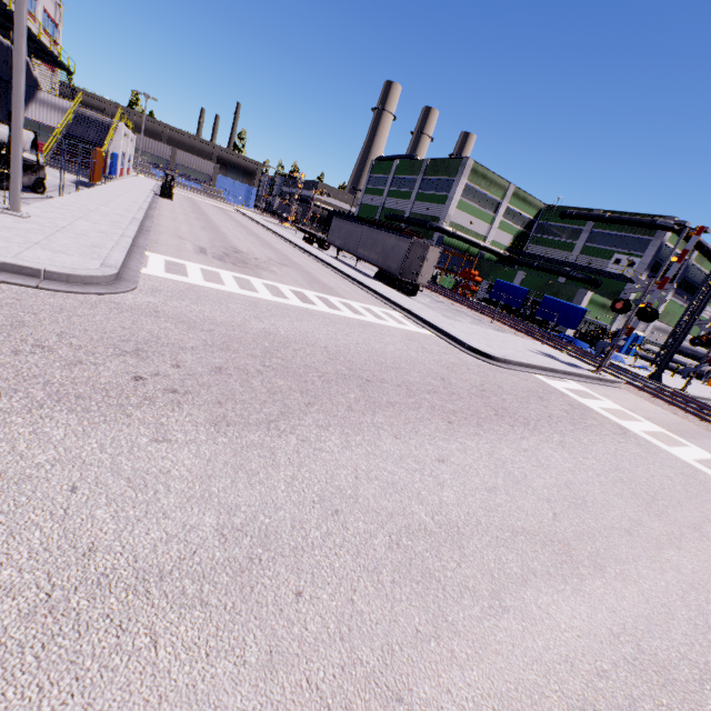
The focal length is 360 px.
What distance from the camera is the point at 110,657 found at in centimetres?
207

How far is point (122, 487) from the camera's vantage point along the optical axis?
3154mm

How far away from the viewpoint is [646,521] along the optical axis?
5773 mm

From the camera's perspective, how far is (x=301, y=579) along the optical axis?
114 inches

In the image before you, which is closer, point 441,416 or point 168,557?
point 168,557

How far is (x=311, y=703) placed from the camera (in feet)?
7.16

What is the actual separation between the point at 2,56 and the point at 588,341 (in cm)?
5685

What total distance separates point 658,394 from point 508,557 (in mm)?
18842

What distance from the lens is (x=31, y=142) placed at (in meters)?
19.7

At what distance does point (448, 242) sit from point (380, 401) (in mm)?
43940

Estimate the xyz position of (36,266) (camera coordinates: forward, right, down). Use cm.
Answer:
(650, -584, -164)

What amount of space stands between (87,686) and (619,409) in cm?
1589

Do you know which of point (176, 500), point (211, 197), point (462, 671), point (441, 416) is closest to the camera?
point (462, 671)

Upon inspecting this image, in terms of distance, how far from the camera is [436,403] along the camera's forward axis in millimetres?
7547

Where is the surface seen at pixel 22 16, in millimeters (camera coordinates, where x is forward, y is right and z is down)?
(8039, -7524, -7675)

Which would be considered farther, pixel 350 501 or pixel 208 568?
pixel 350 501

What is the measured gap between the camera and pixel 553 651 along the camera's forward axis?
3.05 m

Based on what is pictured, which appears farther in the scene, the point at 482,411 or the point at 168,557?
the point at 482,411

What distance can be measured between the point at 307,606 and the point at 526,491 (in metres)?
3.99

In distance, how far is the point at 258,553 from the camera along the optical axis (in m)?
2.99

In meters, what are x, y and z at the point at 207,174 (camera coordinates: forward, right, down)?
(74.69, -31.16, -37.93)

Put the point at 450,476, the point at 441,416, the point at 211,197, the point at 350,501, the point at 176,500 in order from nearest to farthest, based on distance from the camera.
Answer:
the point at 176,500 < the point at 350,501 < the point at 450,476 < the point at 441,416 < the point at 211,197

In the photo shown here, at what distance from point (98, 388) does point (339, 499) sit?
3201 mm
